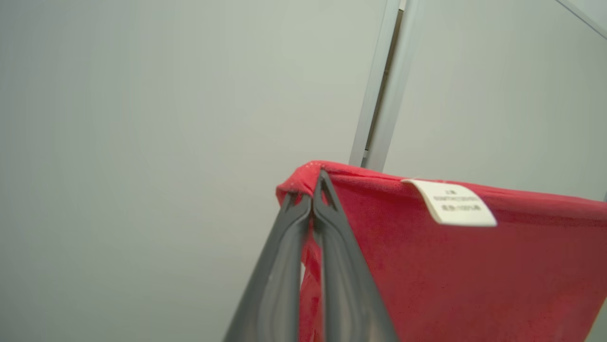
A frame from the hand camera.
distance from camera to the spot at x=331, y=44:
41.7 centimeters
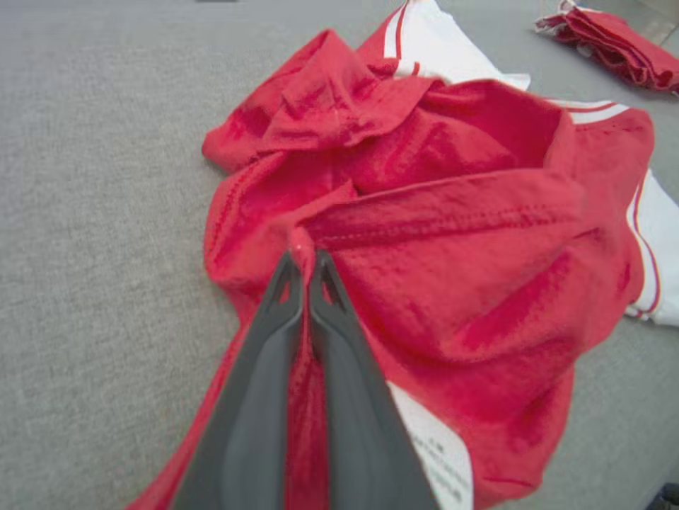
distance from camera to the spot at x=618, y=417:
18.1 centimeters
